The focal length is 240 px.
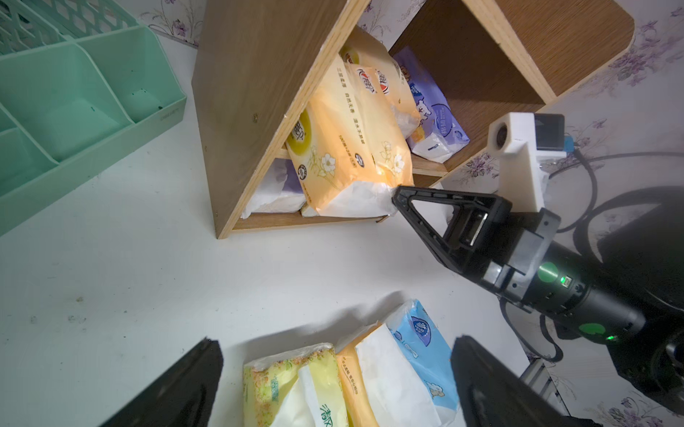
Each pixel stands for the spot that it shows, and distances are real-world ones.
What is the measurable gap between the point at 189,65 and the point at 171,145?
17.4 centimetres

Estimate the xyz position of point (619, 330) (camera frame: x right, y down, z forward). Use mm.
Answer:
(207, 81, 186)

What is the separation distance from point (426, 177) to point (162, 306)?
40.6cm

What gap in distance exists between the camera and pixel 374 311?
1.351 feet

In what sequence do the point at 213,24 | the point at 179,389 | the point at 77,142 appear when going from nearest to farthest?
the point at 179,389 < the point at 77,142 < the point at 213,24

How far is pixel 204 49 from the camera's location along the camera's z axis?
329 mm

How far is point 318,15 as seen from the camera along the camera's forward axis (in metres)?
0.139

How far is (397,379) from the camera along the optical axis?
30.9cm

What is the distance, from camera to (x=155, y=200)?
29.0 cm

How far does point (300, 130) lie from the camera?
0.197 meters

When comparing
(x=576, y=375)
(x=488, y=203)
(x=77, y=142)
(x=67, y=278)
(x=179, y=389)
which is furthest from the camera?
(x=576, y=375)

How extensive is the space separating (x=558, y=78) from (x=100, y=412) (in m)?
0.562

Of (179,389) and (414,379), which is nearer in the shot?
(179,389)

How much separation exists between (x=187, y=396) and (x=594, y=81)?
0.930m

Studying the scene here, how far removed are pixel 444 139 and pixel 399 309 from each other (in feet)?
0.848

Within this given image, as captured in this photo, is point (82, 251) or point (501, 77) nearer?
point (82, 251)

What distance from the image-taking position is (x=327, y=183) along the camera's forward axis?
188mm

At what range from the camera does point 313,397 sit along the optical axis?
9.51 inches

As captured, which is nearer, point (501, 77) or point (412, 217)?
point (412, 217)

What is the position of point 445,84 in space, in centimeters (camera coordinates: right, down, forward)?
(16.8, -19.6, 39.5)

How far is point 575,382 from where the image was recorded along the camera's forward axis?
24.72 inches

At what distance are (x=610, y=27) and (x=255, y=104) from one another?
15.04 inches

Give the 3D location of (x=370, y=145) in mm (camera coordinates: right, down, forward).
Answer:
(23, -53, 202)
